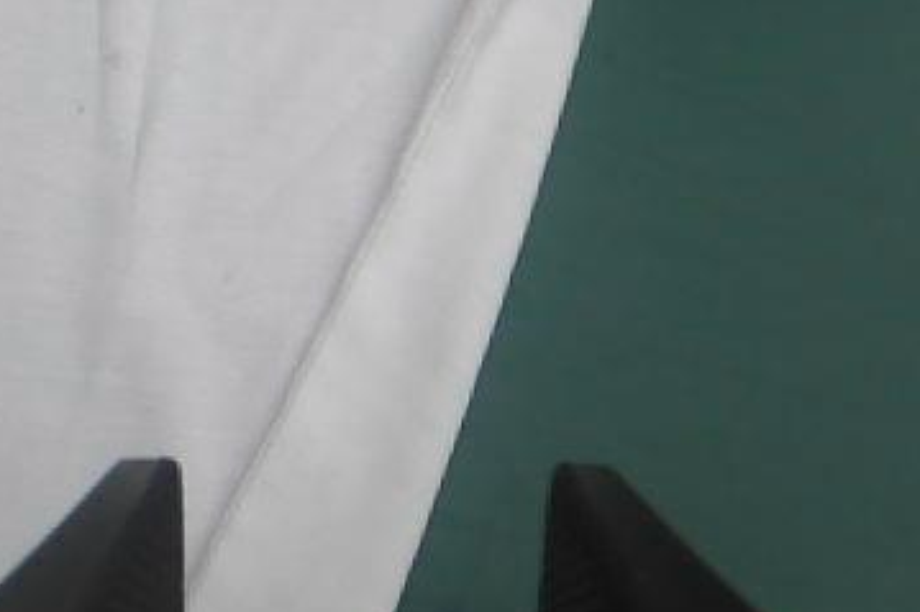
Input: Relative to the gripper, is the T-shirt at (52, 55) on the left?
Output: yes
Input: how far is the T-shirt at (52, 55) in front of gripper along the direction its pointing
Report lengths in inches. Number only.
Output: 7.7
